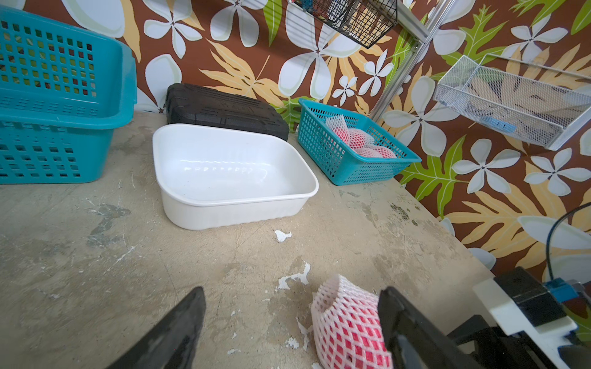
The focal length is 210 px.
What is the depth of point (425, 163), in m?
0.713
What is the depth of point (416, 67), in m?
0.731
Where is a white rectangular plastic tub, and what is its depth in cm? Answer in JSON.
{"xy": [232, 177], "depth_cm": 37.9}
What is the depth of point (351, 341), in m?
0.186
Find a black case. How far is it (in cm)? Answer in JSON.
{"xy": [200, 105], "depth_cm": 38.6}
